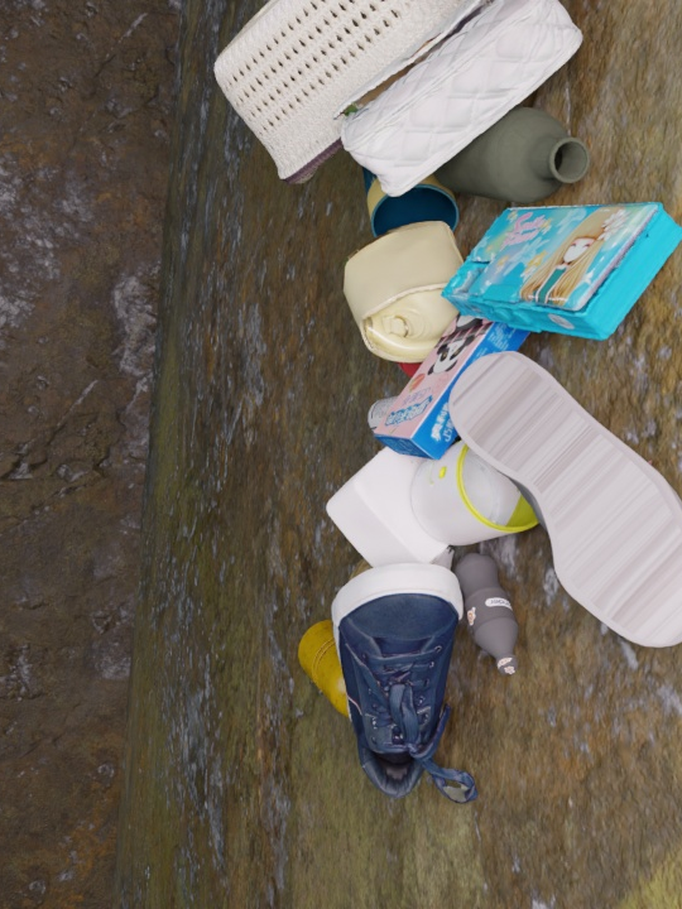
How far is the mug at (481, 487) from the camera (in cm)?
90.2
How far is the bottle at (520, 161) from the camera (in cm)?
90.0
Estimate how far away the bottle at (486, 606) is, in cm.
92.7
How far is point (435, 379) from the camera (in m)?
0.910
